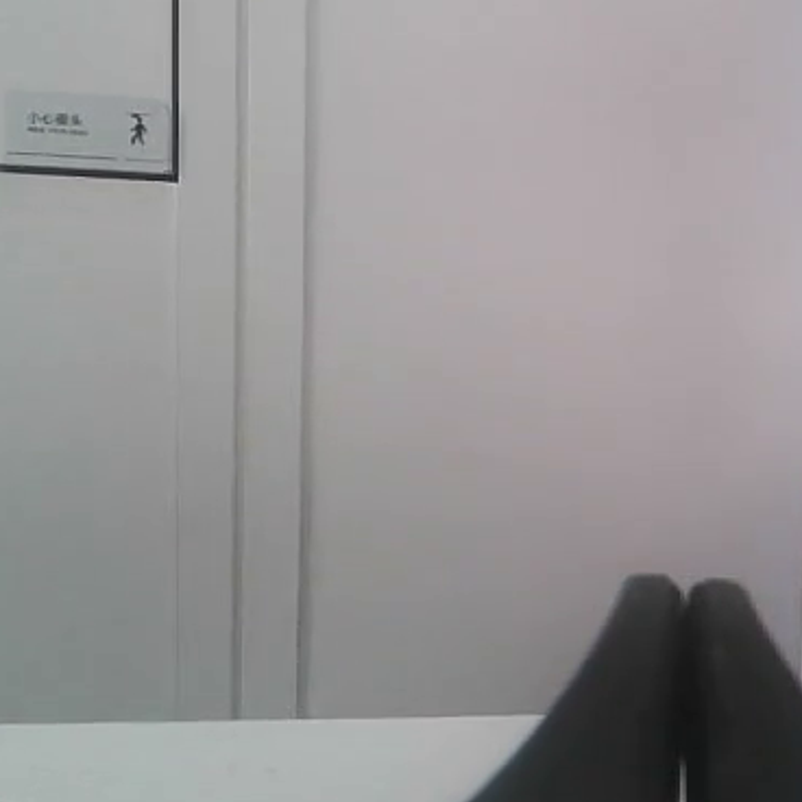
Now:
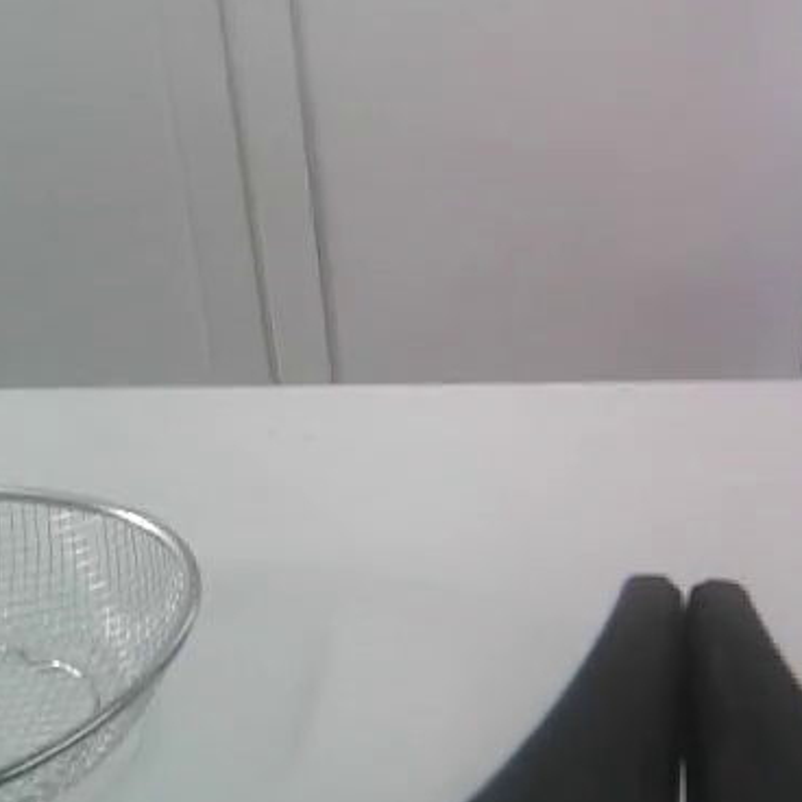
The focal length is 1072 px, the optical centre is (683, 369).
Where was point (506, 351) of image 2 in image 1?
[488, 697]
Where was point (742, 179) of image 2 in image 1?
[729, 515]
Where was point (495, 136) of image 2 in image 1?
[491, 472]
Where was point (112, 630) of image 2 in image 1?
out of view
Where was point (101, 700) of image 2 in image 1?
out of view
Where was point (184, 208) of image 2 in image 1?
[177, 544]
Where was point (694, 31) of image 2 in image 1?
[682, 376]
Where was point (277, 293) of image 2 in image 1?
[258, 633]
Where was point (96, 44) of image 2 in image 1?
[121, 388]
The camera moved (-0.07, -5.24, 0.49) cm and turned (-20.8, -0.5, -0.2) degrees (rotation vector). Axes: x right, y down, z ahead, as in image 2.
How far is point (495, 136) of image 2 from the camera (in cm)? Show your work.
Match in image 1: (491, 472)
Lens distortion: small
Without the rotation = (491, 472) rotated by (20.8, 0.5, 0.2) degrees = (495, 75)
Parallax in y = 75 - 136 = -61 px
Pixels from centre = 75 - 369 = -294 px
Depth = (focal length * move down - pixels from centre * move ahead) / parallax = (1072 * (-5.24) - (-294) * 0.49) / (-61) = (-5617.28 - (-144.06)) / (-61) = -5473.22 / (-61) = 89.7 cm
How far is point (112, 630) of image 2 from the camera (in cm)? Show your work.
Match in image 1: out of view, so can't triangulate
Depth ≈ 53.0 cm
